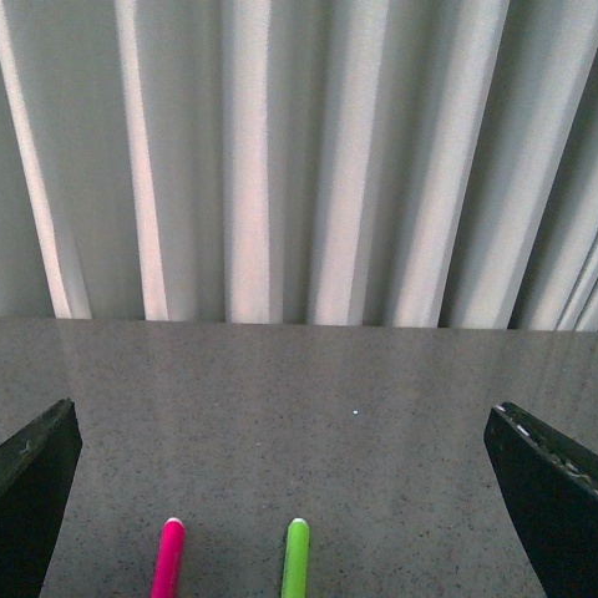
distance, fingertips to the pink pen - 30.8 centimetres
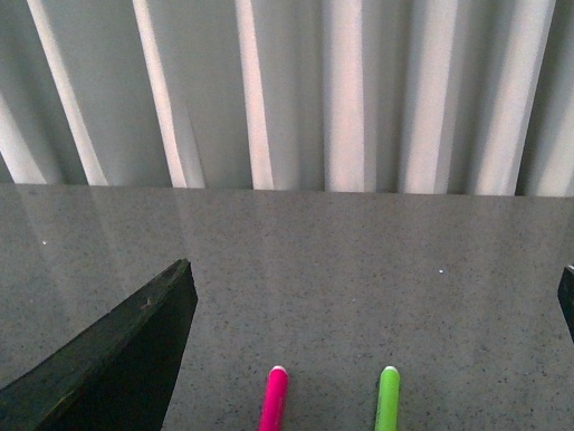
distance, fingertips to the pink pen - 30.7 centimetres
